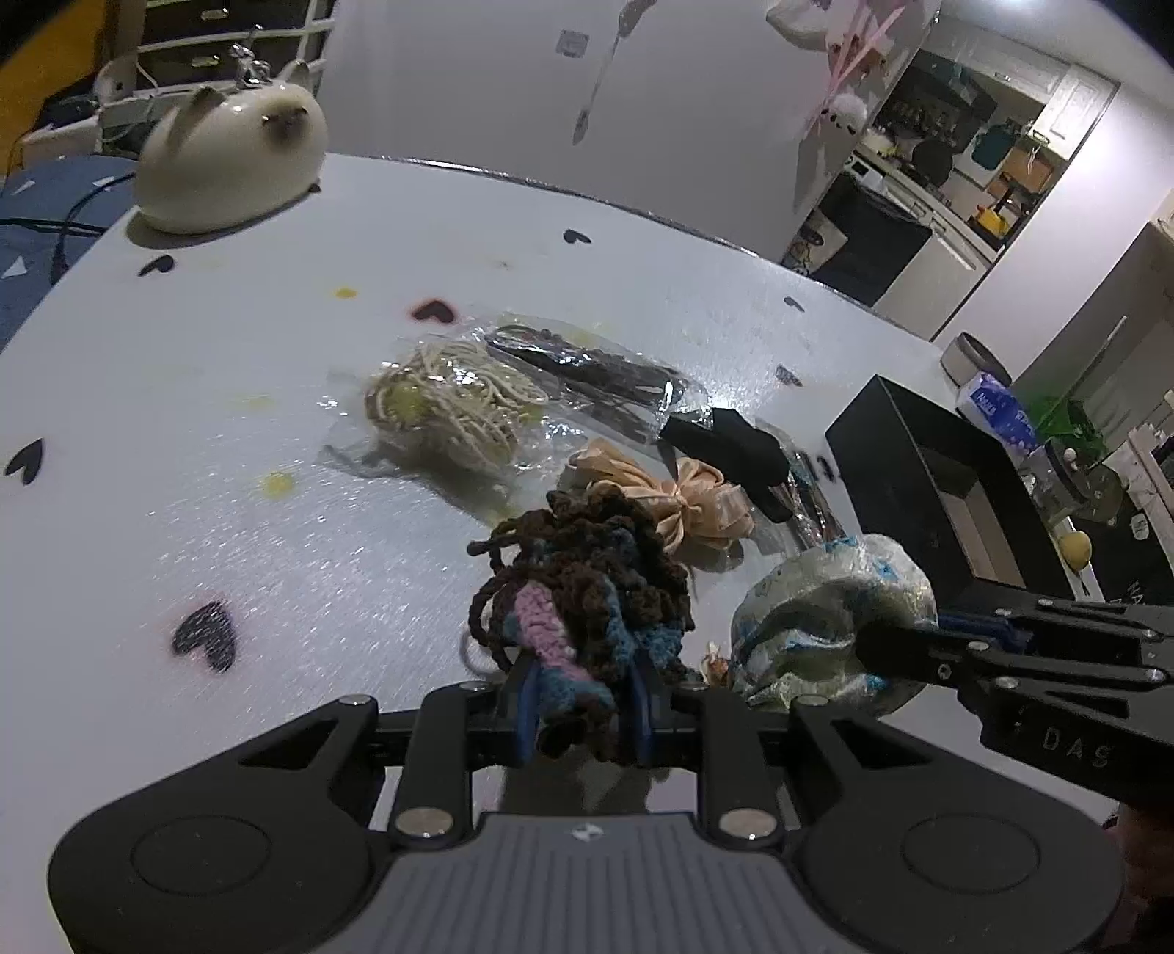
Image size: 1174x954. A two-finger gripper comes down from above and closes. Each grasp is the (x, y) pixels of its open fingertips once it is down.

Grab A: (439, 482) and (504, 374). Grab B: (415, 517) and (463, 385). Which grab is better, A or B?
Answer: A

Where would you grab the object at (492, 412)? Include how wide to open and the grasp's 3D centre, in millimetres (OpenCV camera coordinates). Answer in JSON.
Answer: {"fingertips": [[357, 413], [528, 476]], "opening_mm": 90, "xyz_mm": [-69, -44, 253]}

